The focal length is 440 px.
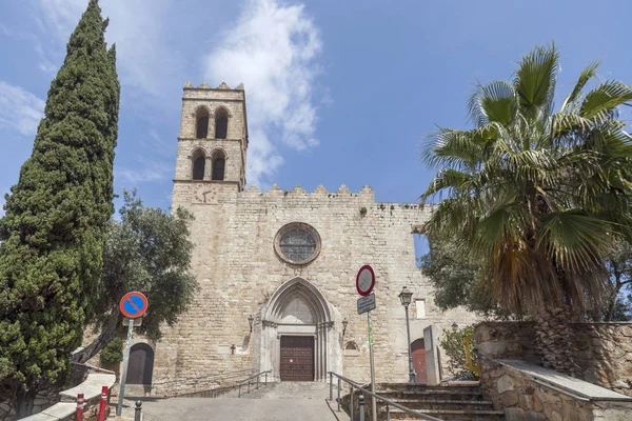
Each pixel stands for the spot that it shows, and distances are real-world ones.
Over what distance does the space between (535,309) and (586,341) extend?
87 centimetres

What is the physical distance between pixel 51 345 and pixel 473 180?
7.84 metres

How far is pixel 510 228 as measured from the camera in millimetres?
6156

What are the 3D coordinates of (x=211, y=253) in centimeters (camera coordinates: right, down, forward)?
(-443, 180, 1872)

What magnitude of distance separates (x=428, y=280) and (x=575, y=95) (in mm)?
12626

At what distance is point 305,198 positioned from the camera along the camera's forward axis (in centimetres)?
2000

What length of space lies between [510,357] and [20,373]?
26.3 ft

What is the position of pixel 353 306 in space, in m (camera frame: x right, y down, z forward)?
(1.53, 3.95, 18.17)

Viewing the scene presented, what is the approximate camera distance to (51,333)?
26.0 ft

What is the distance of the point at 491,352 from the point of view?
695 cm

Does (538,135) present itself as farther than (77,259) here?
No

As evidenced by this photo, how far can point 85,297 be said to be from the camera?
8.83 metres

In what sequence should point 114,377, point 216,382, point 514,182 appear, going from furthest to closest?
point 216,382, point 114,377, point 514,182

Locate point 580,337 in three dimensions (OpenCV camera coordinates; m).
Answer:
(3.84, 1.84, 6.43)

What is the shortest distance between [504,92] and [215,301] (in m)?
14.0

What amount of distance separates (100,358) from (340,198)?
12267 mm

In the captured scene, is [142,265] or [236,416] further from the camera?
[142,265]

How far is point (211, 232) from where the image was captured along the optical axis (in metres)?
19.0

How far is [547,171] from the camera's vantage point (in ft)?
20.8

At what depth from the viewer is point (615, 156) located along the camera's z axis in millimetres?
6098

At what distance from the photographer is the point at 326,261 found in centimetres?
1883

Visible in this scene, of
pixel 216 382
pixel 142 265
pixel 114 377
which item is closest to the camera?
pixel 114 377
